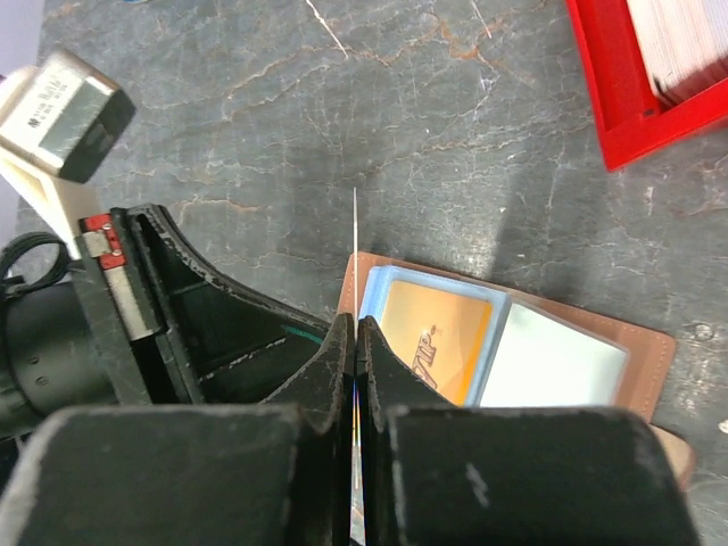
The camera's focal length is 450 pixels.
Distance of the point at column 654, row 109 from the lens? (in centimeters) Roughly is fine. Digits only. 16
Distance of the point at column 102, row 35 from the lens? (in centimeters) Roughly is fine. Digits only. 41
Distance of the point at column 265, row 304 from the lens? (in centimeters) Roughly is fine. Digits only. 21
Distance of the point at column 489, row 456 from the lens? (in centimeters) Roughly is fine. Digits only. 3
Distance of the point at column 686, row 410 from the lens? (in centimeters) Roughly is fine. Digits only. 19
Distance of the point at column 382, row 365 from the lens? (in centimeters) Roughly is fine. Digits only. 10
